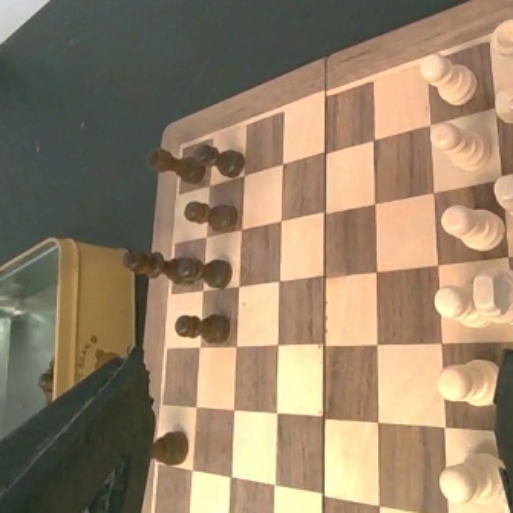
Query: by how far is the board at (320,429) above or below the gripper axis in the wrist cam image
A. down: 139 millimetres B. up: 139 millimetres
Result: A
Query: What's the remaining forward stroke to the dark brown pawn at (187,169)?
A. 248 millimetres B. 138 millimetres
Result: A
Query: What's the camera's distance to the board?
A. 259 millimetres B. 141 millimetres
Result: A
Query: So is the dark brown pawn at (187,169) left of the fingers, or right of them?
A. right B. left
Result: B
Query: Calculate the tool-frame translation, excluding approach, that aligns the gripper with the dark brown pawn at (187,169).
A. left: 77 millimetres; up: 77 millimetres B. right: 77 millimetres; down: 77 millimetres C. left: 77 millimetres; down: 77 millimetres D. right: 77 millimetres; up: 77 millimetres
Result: C
